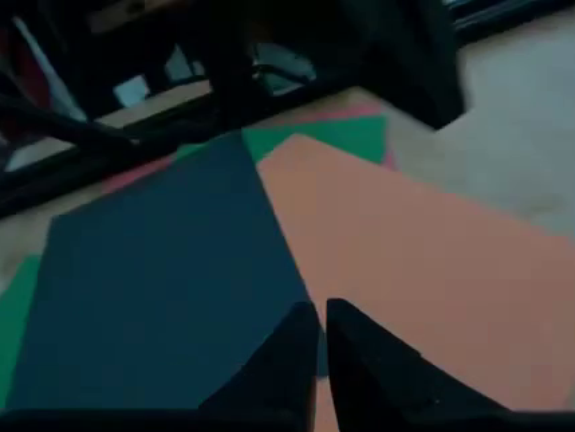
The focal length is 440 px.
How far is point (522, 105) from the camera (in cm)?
36.0
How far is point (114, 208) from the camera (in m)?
0.439
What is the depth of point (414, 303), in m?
0.262
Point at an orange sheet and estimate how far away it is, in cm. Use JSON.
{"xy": [509, 302], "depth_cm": 24.4}
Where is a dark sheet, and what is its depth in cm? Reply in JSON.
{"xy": [170, 283], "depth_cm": 33.8}
